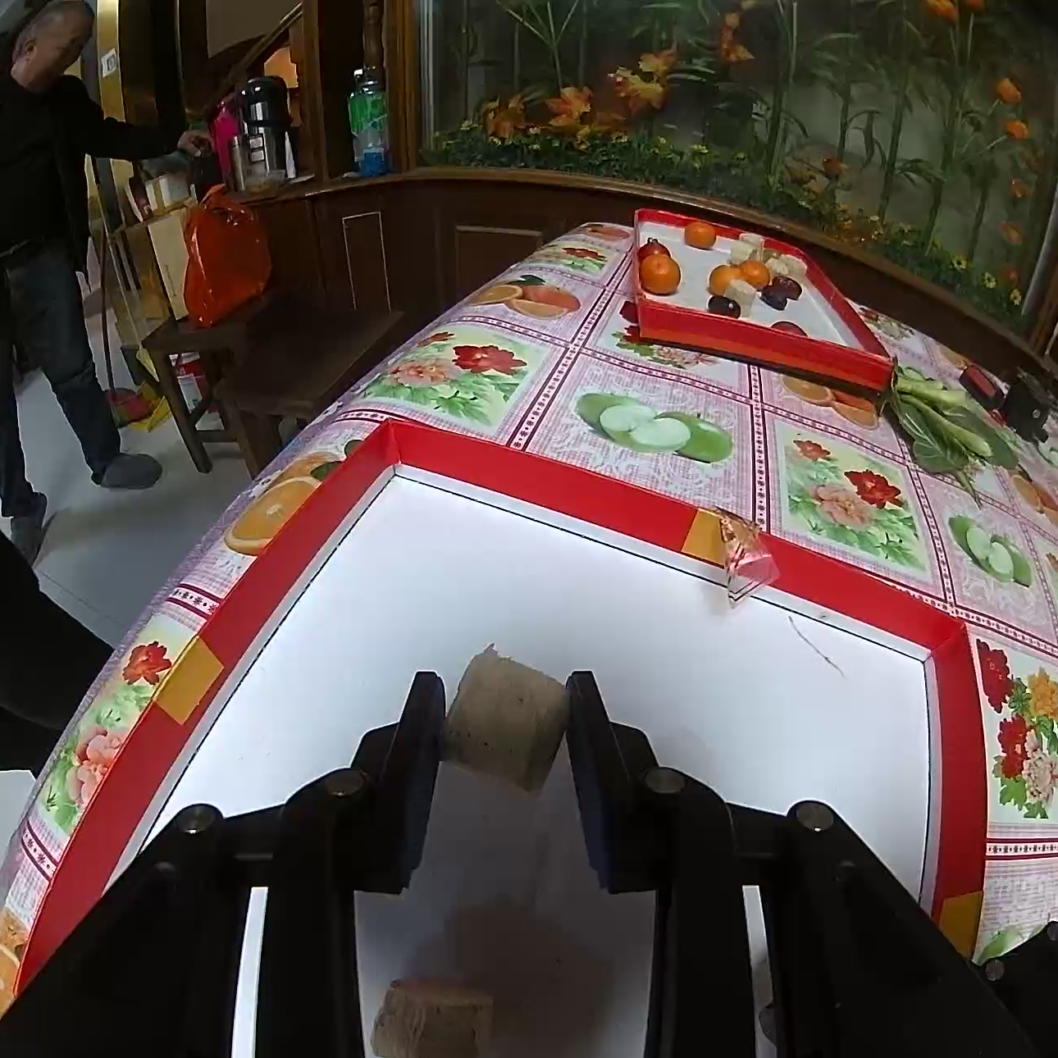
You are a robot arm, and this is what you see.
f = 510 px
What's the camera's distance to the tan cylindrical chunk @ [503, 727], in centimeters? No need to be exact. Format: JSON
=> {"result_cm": 10}
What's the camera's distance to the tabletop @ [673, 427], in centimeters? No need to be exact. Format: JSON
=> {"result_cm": 26}
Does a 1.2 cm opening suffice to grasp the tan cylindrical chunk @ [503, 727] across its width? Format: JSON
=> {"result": false}
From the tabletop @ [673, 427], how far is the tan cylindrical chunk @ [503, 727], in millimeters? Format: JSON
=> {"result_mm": 209}
